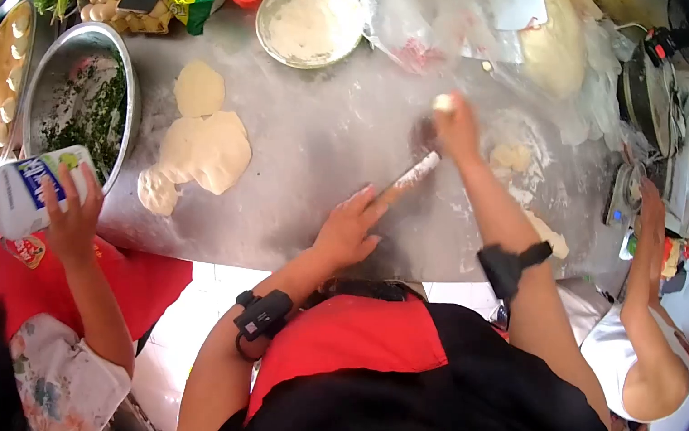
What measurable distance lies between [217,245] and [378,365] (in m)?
0.430

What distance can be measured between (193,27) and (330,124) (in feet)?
1.100

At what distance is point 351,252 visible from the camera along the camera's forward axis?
410mm

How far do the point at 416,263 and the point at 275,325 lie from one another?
0.355m

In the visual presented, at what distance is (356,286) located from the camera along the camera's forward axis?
47.6 cm

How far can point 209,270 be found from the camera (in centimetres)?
142.4

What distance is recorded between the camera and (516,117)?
19.78 inches

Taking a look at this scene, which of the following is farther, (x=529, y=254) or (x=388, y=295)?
(x=388, y=295)

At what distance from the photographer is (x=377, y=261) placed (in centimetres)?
55.5

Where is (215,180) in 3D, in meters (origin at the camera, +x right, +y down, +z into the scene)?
(-0.238, -0.064, 0.473)

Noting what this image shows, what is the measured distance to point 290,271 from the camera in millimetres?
374

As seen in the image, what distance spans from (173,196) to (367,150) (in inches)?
15.27

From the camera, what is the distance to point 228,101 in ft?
1.440

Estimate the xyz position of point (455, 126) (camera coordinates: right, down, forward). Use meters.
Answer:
(0.185, -0.143, 0.414)

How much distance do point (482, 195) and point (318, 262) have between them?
0.854ft

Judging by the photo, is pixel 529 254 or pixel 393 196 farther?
pixel 393 196

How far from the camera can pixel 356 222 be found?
0.439 m

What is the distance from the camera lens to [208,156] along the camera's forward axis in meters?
0.456

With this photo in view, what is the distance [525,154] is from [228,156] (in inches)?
24.62

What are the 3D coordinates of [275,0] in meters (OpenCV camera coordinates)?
(-0.107, -0.358, 0.350)
